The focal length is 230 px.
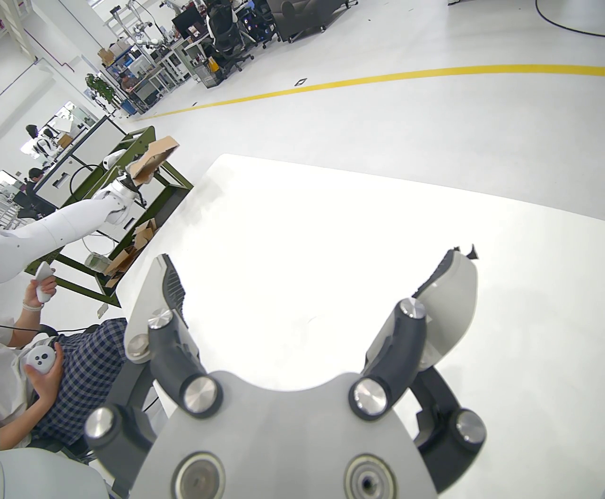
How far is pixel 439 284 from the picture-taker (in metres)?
0.076

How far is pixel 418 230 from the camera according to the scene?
354 mm

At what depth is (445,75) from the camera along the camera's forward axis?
1.455 m

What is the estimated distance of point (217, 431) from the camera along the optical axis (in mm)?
50

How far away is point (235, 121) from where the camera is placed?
244.5 cm

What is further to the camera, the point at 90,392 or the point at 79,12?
the point at 79,12

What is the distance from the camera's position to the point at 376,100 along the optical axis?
1628mm

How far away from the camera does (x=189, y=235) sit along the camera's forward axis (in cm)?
64.6

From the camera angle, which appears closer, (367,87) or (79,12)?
(367,87)

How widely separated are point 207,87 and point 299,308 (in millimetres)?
4312

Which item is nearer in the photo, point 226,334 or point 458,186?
point 226,334

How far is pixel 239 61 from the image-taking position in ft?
10.979

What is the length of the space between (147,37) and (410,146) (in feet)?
16.131

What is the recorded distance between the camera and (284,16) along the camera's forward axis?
108.60 inches

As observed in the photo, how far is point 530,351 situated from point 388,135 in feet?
4.672

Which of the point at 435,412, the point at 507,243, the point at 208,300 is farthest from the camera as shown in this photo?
the point at 208,300

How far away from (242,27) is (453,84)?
345.3 cm

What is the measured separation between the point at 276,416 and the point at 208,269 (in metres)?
0.528

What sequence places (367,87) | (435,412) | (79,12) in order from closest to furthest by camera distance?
(435,412)
(367,87)
(79,12)

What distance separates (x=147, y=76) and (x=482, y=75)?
15.825 ft

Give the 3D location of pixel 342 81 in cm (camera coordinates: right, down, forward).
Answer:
(39.4, -138.9, 198.9)

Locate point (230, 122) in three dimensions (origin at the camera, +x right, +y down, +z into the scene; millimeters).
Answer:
(-759, -1264, 2481)

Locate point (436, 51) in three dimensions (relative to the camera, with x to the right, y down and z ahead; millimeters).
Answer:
(1081, -1451, 1662)
